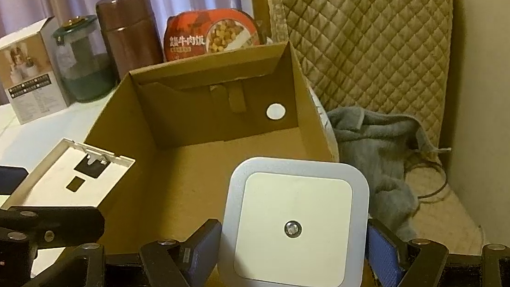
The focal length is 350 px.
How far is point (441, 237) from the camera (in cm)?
69.4
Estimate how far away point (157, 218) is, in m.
0.378
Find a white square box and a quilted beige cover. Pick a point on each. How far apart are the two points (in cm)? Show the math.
White square box: at (294, 224), depth ≈ 13.4 cm
Quilted beige cover: at (367, 20), depth ≈ 69.0 cm
Offset in the image plane ≈ 33.2 cm
Depth offset = 69.0 - 13.4 = 55.6 cm
Total distance = √(offset in the image plane² + depth offset²) = √(33.2² + 55.6²) = 64.8 cm
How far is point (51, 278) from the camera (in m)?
0.065
